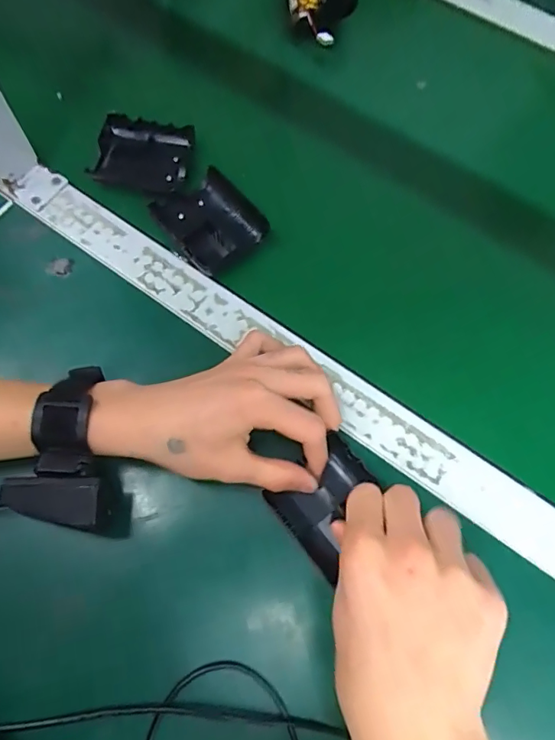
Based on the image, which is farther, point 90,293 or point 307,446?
point 90,293

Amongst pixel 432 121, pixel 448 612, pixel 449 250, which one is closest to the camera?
pixel 448 612

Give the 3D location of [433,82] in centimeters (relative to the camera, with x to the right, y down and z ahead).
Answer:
(21.8, -40.2, 70.3)

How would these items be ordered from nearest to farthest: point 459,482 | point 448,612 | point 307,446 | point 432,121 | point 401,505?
point 448,612 < point 401,505 < point 307,446 < point 459,482 < point 432,121

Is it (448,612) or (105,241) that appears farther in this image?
(105,241)

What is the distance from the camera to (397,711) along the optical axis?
0.215 m

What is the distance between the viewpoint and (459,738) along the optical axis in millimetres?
207

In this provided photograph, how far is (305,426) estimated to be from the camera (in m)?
0.301

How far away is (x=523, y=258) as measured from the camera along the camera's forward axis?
0.450 metres

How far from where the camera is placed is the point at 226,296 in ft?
1.286

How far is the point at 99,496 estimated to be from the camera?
0.299 metres

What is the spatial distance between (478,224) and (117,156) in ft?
1.057

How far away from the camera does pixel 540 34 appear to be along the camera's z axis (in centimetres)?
55.4

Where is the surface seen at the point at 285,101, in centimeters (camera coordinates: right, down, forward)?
(0.9, -36.4, 67.1)

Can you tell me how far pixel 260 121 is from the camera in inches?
28.76

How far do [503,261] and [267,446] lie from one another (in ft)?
0.963

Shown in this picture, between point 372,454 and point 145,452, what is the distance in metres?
0.160

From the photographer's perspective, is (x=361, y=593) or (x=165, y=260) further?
(x=165, y=260)

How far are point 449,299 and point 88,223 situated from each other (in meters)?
0.340

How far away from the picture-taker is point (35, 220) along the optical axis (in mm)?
410

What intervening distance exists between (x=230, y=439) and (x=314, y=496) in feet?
0.243

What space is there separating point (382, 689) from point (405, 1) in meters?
0.668

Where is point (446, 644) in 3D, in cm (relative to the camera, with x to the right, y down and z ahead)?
(7.6, 12.4, 22.2)
